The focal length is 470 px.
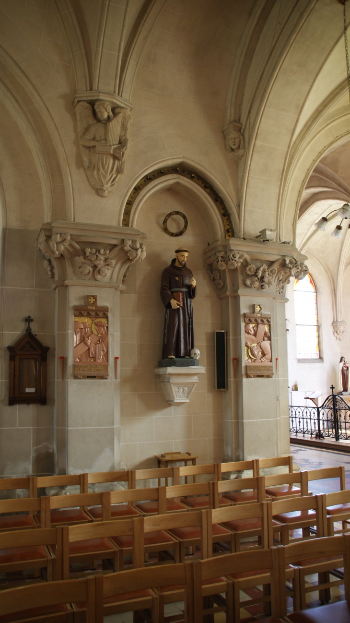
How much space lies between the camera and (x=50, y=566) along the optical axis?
337 cm

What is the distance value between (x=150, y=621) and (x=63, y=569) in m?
0.67

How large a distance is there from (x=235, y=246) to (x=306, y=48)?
9.96 ft

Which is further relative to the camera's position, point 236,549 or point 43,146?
point 43,146

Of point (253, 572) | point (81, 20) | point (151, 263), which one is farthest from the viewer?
point (151, 263)

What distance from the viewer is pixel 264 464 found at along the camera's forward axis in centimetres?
555

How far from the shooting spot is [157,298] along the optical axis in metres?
7.45

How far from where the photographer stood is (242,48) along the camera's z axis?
7438 mm

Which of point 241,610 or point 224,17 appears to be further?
point 224,17

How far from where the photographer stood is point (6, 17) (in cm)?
622

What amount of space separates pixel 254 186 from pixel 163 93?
206 centimetres

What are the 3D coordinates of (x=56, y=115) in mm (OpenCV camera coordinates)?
(-1640, -2708, 6547)

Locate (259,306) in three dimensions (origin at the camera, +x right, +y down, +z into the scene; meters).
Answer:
(1.37, -0.07, 7.67)

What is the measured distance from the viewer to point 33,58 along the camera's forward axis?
6.39 m

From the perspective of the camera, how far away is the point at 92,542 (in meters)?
3.75

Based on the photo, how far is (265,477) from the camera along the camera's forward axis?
4730 mm

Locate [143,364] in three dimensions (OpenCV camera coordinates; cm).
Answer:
(-48, 81, 721)

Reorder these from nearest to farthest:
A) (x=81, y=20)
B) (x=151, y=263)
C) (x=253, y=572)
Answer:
(x=253, y=572), (x=81, y=20), (x=151, y=263)

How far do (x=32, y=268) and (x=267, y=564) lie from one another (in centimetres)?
521

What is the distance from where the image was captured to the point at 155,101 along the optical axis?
7.33 m

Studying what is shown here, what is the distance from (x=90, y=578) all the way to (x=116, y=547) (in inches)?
57.7

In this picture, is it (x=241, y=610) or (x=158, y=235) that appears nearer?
(x=241, y=610)

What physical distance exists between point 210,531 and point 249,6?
7.32 metres
